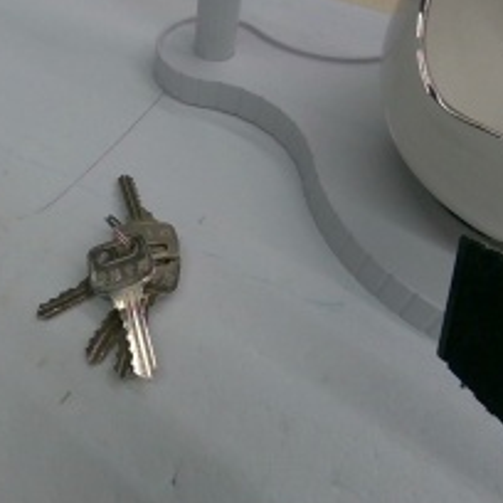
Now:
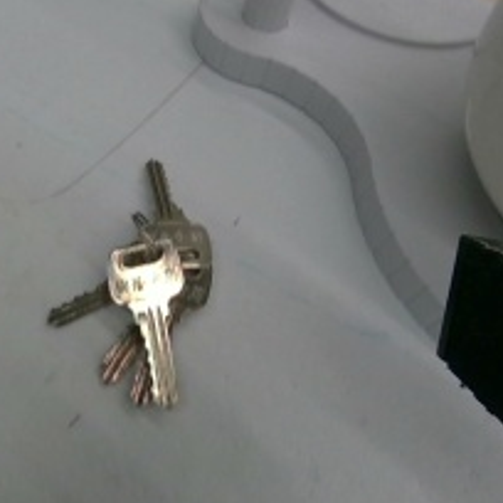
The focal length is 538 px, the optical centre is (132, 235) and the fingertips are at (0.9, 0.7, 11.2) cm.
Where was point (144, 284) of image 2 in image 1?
[120, 274]
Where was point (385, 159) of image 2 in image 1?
[327, 156]
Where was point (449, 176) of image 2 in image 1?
[384, 168]
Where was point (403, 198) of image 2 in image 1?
[344, 187]
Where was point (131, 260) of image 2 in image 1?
[107, 255]
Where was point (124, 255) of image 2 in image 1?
[100, 251]
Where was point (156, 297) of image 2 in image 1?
[131, 283]
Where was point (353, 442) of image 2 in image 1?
[318, 396]
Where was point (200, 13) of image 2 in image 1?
[158, 52]
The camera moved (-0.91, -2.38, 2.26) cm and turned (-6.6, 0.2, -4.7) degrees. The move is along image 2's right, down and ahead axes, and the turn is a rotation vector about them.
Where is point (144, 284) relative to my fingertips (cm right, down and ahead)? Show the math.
Match in image 1: (120, 274)
Lens distortion: small
Corrected for the turn = (120, 274) rotated by (6.6, -0.2, 4.7) degrees = (118, 211)
Disparity in y = 211 − 284 = -73 px
Pixels from centre = 211 − 235 = -24 px
Depth = (focal length × move down − pixels from centre × move ahead) ÷ disparity = (538 × (-2.38) − (-24) × 2.26) ÷ (-73) = (-1280.44 − (-54.24)) ÷ (-73) = -1226.2 ÷ (-73) = 16.8 cm
Right of the camera = (x − centre x) × depth ÷ focal length = (144 − 132) × 16.8 ÷ 538 = 0.4 cm
Down from the camera = (y − centre y) × depth ÷ focal length = (284 − 235) × 16.8 ÷ 538 = 1.5 cm
Offset = (right, down, depth) − fingertips = (0.4, 1.5, 16.8) − (0.9, 0.7, 11.2) = (-0.5, 0.8, 5.6) cm
Would closing now pinch that exact spot? no
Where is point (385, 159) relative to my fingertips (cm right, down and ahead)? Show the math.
Match in image 1: (327, 156)
Lens distortion: small
Corrected for the turn = (327, 156) rotated by (6.6, -0.2, 4.7) degrees = (338, 108)
Disparity in y = 108 − 159 = -51 px
Pixels from centre = 108 − 235 = -127 px
Depth = (focal length × move down − pixels from centre × move ahead) ÷ disparity = (538 × (-2.38) − (-127) × 2.26) ÷ (-51) = (-1280.44 − (-287.02)) ÷ (-51) = -993.42 ÷ (-51) = 19.5 cm
Right of the camera = (x − centre x) × depth ÷ focal length = (385 − 132) × 19.5 ÷ 538 = 9.2 cm
Down from the camera = (y − centre y) × depth ÷ focal length = (159 − 235) × 19.5 ÷ 538 = -2.8 cm
Offset = (right, down, depth) − fingertips = (9.2, -2.8, 19.5) − (0.9, 0.7, 11.2) = (8.3, -3.5, 8.3) cm
Would closing now pinch that exact spot? no
